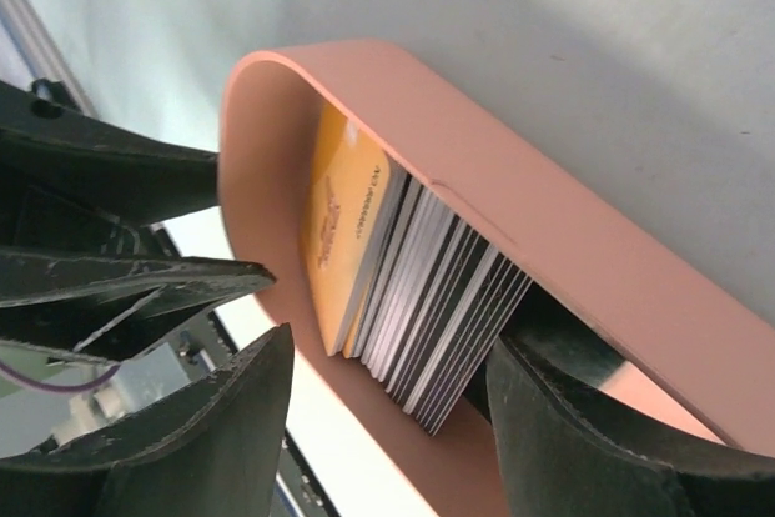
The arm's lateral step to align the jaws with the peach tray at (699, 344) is 6 centimetres right.
